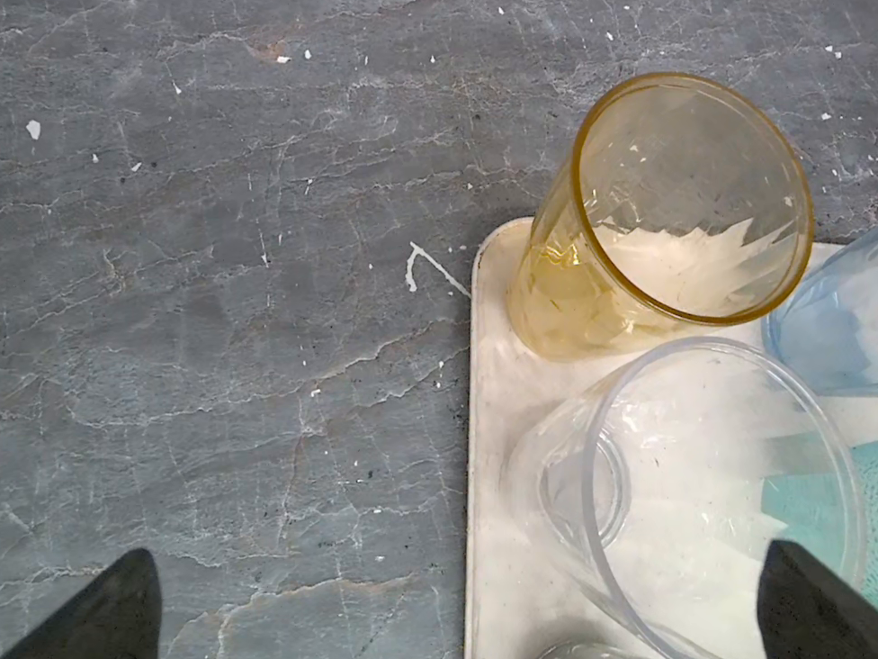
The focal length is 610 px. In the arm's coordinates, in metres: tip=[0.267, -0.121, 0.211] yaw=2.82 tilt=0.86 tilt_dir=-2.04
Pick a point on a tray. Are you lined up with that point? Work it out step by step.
Tray: at (526, 610)
Spot straight below the gripper: (380, 538)
Offset right in the image ~ 0.067 m
Offset up in the image ~ -0.028 m
Image right, in the arm's axes = (cos(yaw), sin(yaw)) = (cos(2.82), sin(2.82)) = (-0.949, 0.316)
Image up, in the arm's axes = (-sin(yaw), cos(yaw)) = (-0.316, -0.949)
Move = offset right * image right + offset up * image up = 0.067 * (-0.949, 0.316) + (-0.028) * (-0.316, -0.949) = (-0.055, 0.048) m
Goal = tip + move = (0.267, -0.121) + (-0.055, 0.048) = (0.212, -0.073) m
Length of the move = sqrt((-0.055)**2 + 0.048**2) = 0.073 m
Lined up (within 0.02 m)? 0.073 >= 0.02, so no
